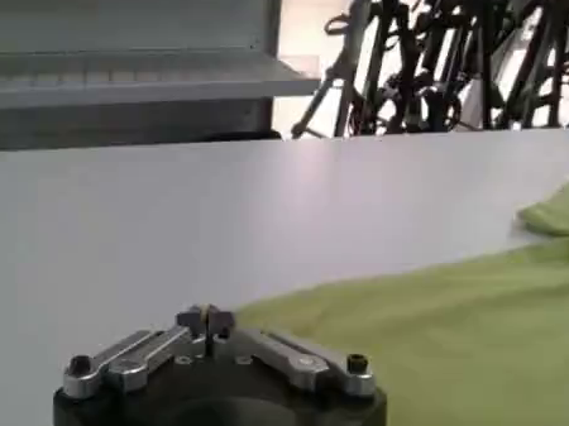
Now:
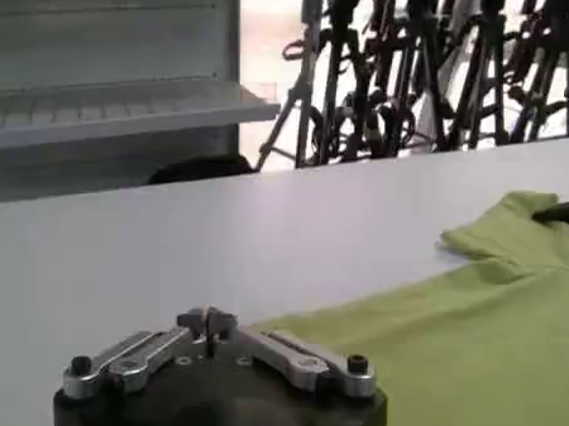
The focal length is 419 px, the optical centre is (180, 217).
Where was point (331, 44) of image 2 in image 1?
[379, 20]
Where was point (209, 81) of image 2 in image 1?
[244, 52]
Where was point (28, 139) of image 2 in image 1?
[57, 100]
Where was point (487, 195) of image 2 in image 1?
[555, 176]
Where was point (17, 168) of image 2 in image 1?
[44, 132]
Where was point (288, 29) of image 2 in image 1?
[333, 3]
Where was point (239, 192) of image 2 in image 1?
[278, 157]
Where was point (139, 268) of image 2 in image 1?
[171, 224]
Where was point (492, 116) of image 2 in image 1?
[546, 108]
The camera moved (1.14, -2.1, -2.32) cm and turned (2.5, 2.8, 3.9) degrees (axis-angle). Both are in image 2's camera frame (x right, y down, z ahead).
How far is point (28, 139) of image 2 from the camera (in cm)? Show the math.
Match in image 1: (57, 100)
Lens distortion: small
Without the rotation = (57, 100) rotated by (-2.5, -2.8, -3.9) degrees = (29, 127)
Parallax in y = 127 - 139 = -12 px
Pixels from centre = 127 - 217 = -90 px
Depth = (focal length * move down - pixels from centre * move ahead) / parallax = (419 * (-2.1) - (-90) * (-2.32)) / (-12) = (-879.9 - 208.8) / (-12) = -1088.7 / (-12) = 90.7 cm
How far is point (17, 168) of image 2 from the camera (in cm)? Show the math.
Match in image 1: (44, 132)
Lens distortion: small
Without the rotation = (44, 132) rotated by (-2.5, -2.8, -3.9) degrees = (17, 160)
Parallax in y = 160 - 168 = -8 px, too small to triangulate
Estimated depth: about 124.7 cm
